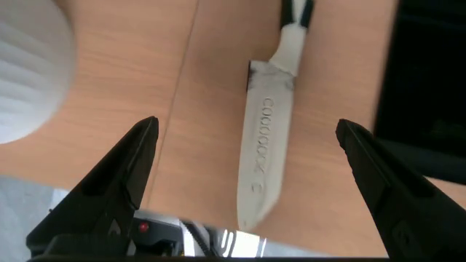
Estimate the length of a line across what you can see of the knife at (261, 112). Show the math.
Actual span: about 4.6 cm
Edges: (245, 110), (291, 118)
Apparent span = sqrt((291 - 245)^2 + (118 - 110)^2) = 47 px
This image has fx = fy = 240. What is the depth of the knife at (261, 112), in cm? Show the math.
Depth = focal length * actual span / apparent span = 240 * 4.6 / 47 = 23.5 cm
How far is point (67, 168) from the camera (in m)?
0.24
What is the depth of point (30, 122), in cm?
22.4
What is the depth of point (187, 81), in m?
0.25
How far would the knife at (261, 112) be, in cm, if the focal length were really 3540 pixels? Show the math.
Depth = focal length * actual span / apparent span = 3540 * 4.6 / 47 = 346.5 cm
